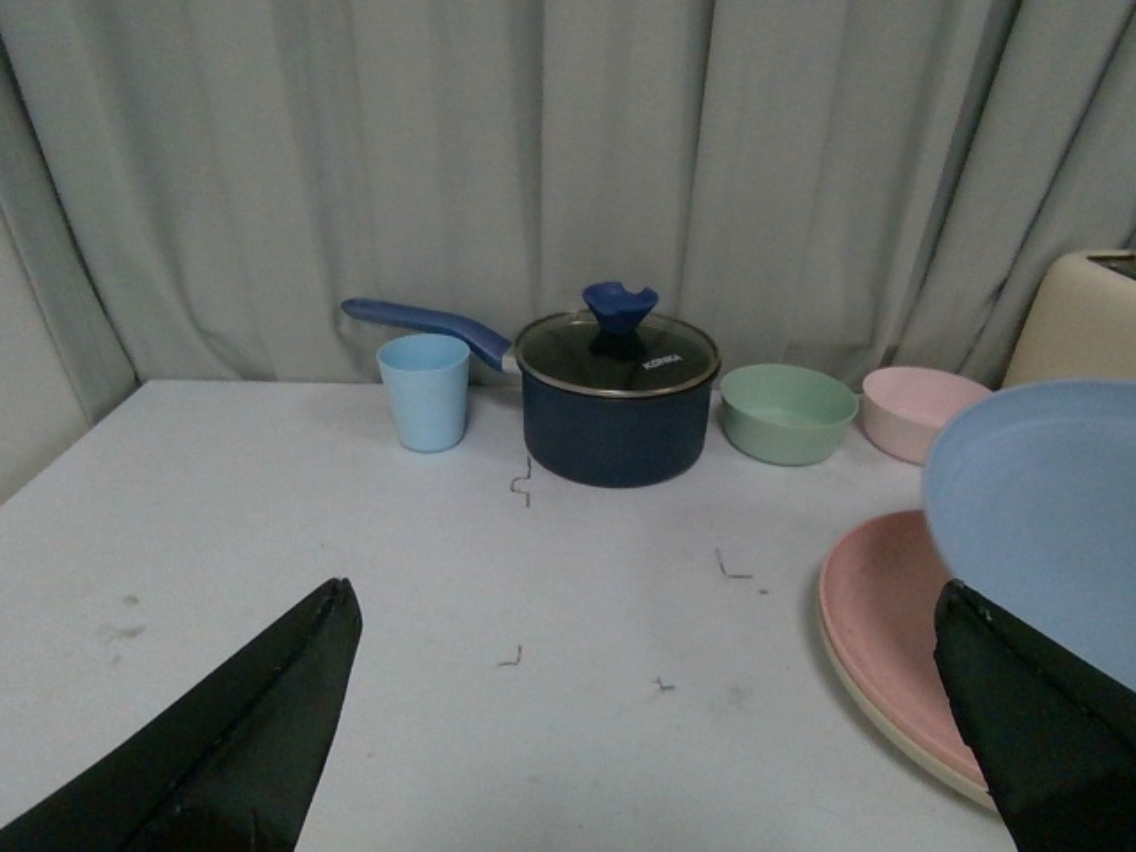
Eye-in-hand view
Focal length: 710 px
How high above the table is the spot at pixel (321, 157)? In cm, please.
23.4 cm
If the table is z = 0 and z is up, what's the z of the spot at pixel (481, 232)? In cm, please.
17.2 cm
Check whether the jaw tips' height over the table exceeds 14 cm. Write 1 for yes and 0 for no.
1
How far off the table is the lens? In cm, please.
32.5 cm
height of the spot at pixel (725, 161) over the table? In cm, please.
23.5 cm
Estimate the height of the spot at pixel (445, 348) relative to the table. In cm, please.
8.2 cm
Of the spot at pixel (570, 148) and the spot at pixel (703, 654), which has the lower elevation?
the spot at pixel (703, 654)
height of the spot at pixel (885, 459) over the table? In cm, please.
0.0 cm
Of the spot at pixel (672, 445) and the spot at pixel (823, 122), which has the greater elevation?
the spot at pixel (823, 122)
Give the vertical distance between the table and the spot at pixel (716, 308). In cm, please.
10.2 cm
